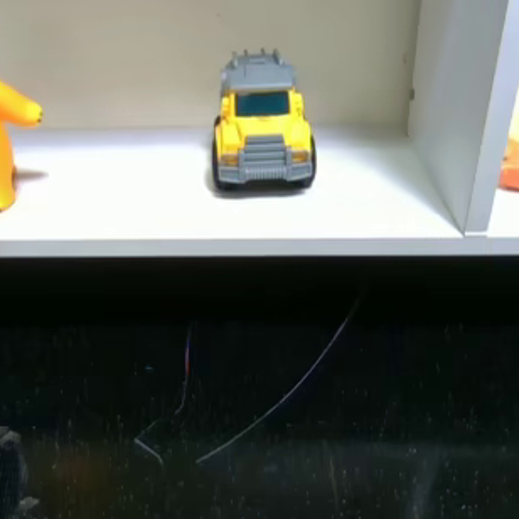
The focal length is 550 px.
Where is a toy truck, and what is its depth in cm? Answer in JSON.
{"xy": [262, 139], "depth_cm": 31.6}
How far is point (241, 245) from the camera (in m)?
0.292
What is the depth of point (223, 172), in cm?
32.5
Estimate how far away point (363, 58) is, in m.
0.419
